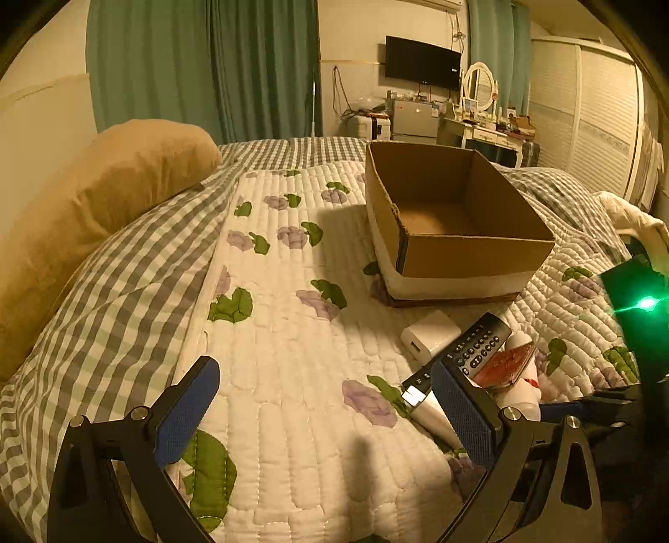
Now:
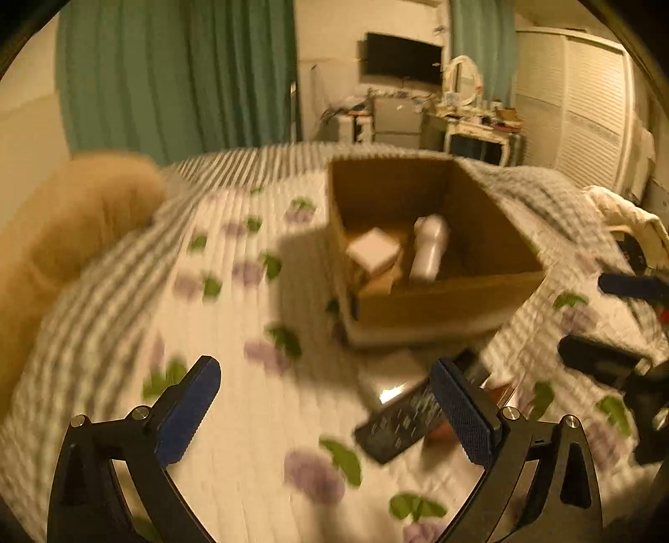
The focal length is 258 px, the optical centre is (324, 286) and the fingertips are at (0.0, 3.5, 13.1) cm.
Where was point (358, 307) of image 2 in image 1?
[405, 251]
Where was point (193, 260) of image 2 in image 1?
[241, 222]
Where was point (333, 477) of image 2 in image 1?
[384, 406]
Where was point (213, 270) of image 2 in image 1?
[259, 231]
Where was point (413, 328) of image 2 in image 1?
[447, 281]
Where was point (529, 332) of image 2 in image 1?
[541, 302]
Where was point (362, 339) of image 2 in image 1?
[401, 291]
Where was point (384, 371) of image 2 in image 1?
[421, 325]
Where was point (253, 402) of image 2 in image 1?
[308, 337]
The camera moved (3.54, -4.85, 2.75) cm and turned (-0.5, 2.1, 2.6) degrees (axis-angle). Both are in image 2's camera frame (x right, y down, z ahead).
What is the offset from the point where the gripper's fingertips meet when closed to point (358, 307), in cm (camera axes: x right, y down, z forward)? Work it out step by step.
Match in image 1: (405, 251)
Lens distortion: small
Without the rotation = (405, 251) rotated by (0.5, -2.1, -2.6) degrees = (393, 246)
Disparity in y = 246 - 307 = -61 px
Pixels from centre = 246 - 286 = -40 px
Depth = (focal length * move down - pixels from centre * move ahead) / disparity = (258 * (-4.85) - (-40) * 2.75) / (-61) = (-1251.3 - (-110)) / (-61) = -1141.3 / (-61) = 18.7 cm
Right of the camera = (x - centre x) * depth / focal length = (358 - 324) * 18.7 / 258 = 2.5 cm
Down from the camera = (y - centre y) * depth / focal length = (307 - 286) * 18.7 / 258 = 1.5 cm
Offset = (right, down, depth) - fingertips = (2.5, 1.5, 18.7) - (0.0, 3.5, 13.1) = (2.5, -2.0, 5.6) cm
Would closing now pinch that exact spot? no
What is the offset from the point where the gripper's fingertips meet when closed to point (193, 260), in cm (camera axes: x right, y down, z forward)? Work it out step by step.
Match in image 1: (241, 222)
Lens distortion: small
Without the rotation = (241, 222) rotated by (0.5, -2.1, -2.6) degrees = (227, 223)
Disparity in y = 223 - 260 = -37 px
Pixels from centre = 223 - 286 = -63 px
Depth = (focal length * move down - pixels from centre * move ahead) / disparity = (258 * (-4.85) - (-63) * 2.75) / (-37) = (-1251.3 - (-173.25)) / (-37) = -1078.05 / (-37) = 29.1 cm
Right of the camera: about -16.2 cm
Down from the camera: about -3.2 cm
Offset = (right, down, depth) - fingertips = (-16.2, -3.2, 29.1) - (0.0, 3.5, 13.1) = (-16.2, -6.7, 16.0) cm
Would closing now pinch that exact spot? no
